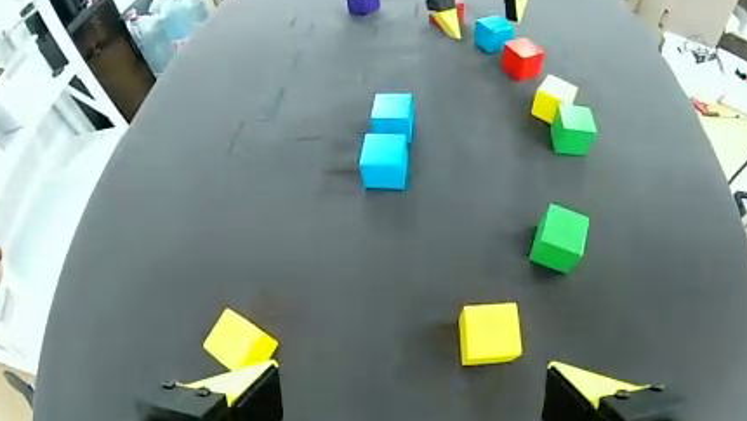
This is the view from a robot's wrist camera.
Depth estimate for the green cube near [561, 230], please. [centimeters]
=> It's roughly 22.0 cm from the lens.
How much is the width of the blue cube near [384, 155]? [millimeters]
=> Just about 33 mm.
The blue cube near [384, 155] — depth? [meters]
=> Maybe 0.252 m.
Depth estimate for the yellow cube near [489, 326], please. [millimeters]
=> I'd say 194 mm.
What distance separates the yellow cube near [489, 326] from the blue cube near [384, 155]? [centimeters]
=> It's about 13.5 cm.
